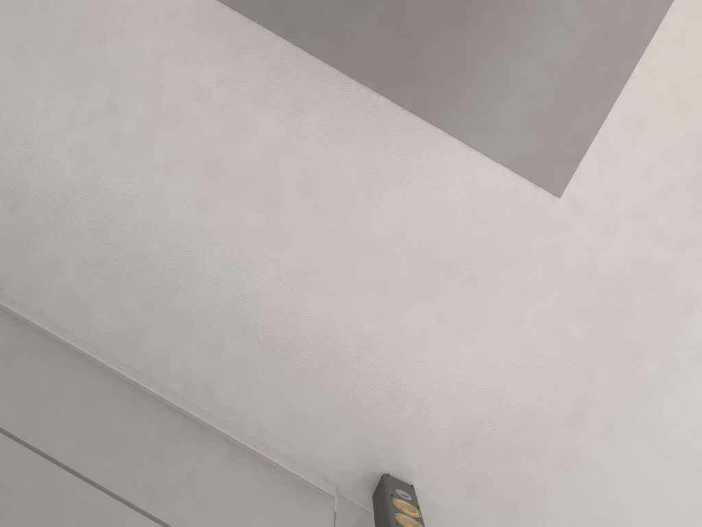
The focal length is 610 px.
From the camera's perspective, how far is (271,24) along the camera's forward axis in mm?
2637

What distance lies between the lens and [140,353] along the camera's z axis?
264cm

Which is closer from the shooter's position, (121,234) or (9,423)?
(9,423)

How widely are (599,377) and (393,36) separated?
1729 millimetres

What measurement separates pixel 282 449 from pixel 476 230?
127 centimetres

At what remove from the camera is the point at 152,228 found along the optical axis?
2640 millimetres

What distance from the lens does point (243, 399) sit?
2.64 meters

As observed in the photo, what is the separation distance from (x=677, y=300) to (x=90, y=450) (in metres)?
2.38

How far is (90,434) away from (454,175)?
1.73 m

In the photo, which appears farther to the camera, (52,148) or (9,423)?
(52,148)

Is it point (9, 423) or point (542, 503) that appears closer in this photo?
point (9, 423)

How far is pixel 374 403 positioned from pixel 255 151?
1.21 meters

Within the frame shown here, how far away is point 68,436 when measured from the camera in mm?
1833

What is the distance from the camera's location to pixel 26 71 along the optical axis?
264cm

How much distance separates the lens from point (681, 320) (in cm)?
264

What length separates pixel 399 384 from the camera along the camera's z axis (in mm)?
2641

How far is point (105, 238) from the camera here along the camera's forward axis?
8.66 feet

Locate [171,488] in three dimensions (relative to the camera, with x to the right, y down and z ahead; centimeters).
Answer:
(-55, 69, 187)

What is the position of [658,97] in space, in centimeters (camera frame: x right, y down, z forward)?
(134, -72, 264)

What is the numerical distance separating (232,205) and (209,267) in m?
0.29

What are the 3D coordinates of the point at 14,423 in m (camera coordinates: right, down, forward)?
(-0.96, 0.46, 1.73)
